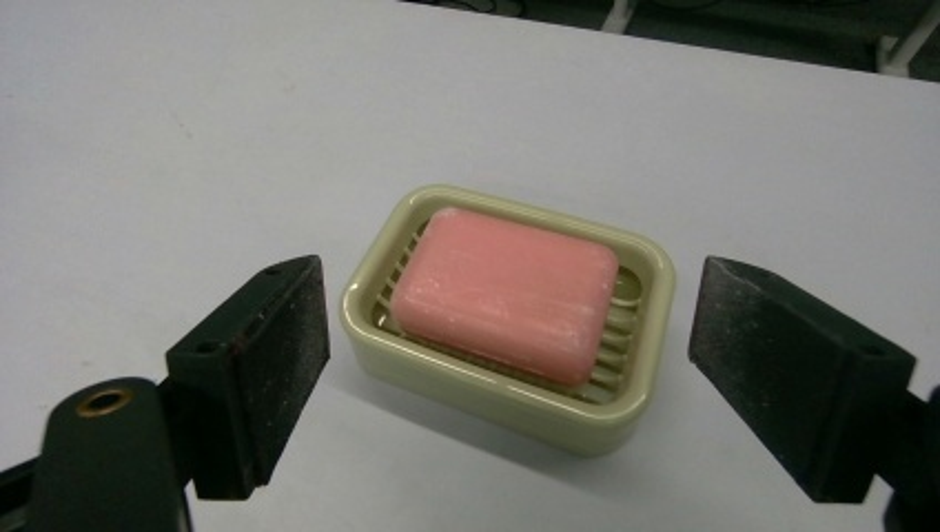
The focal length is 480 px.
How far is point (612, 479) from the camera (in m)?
0.177
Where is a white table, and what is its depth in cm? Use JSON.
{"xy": [167, 134], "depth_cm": 30.7}
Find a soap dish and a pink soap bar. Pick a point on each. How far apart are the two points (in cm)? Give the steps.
Soap dish: pixel (604, 417), depth: about 15.9 cm
Pink soap bar: pixel (504, 293), depth: about 17.3 cm
Offset across the image: about 5.1 cm
Depth offset = 17.3 - 15.9 = 1.4 cm
Total distance = sqrt(offset across the image^2 + depth offset^2) = sqrt(5.1^2 + 1.4^2) = 5.3 cm
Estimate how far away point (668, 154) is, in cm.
26.8
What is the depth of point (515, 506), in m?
0.174
